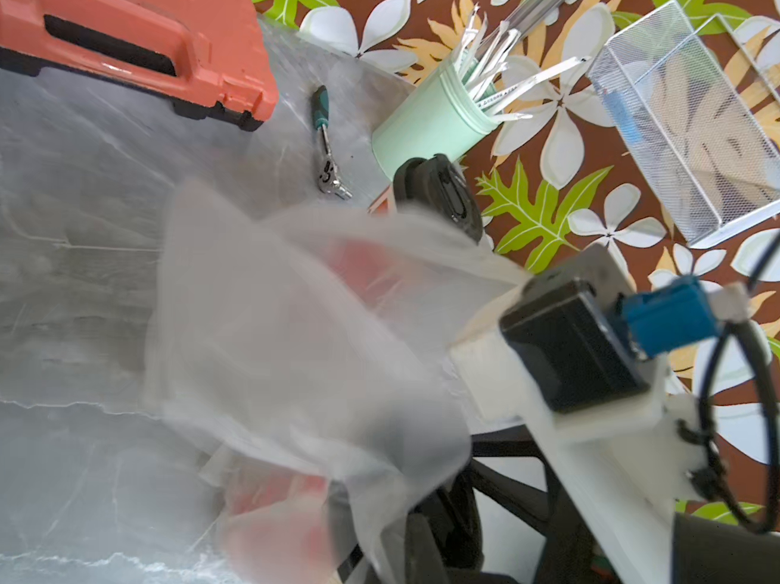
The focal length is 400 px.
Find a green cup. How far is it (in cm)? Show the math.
Position in the image: (437, 122)
Endpoints: (380, 166), (468, 95)
Size in pixels = sqrt((468 - 380)^2 + (166 - 95)^2) = 113 px
Physical size ≈ 15.0 cm
Distance = focal length * physical size / size in pixels = 400 * 15.0 / 113 = 53.1 cm
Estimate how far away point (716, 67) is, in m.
0.546
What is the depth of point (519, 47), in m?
0.734
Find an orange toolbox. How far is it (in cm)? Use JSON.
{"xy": [155, 26], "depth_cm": 33.1}
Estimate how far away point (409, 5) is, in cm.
61.3
